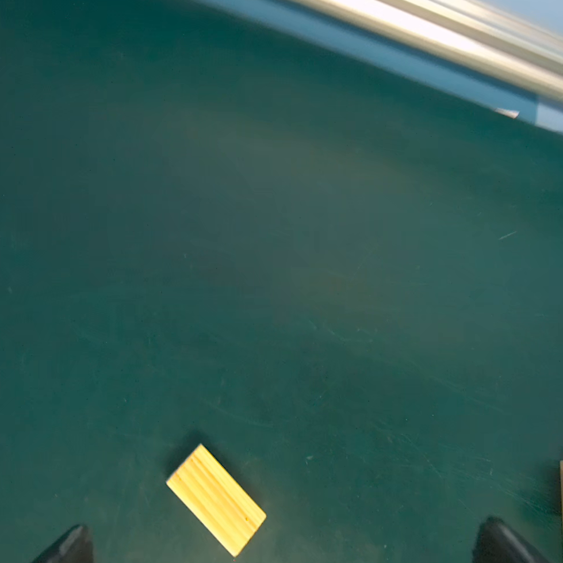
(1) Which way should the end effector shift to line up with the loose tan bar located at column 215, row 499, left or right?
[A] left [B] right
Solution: [A] left
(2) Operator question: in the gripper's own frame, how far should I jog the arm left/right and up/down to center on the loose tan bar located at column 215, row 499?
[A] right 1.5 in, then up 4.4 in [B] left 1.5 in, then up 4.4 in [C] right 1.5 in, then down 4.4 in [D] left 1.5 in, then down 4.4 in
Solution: [D] left 1.5 in, then down 4.4 in
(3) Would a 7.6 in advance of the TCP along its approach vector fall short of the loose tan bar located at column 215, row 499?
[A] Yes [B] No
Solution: [B] No
